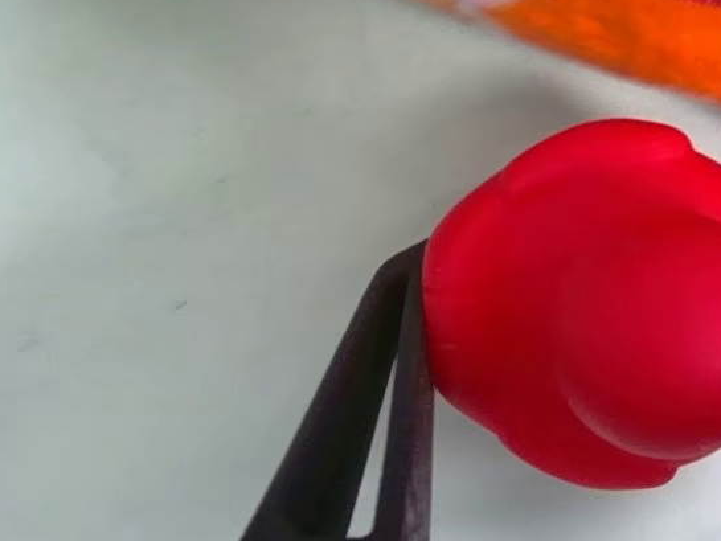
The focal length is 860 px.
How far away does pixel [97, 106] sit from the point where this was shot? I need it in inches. 5.8
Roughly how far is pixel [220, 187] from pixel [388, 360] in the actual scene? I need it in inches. 1.9
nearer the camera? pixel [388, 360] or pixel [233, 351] pixel [388, 360]
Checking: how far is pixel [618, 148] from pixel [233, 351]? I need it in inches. 3.0
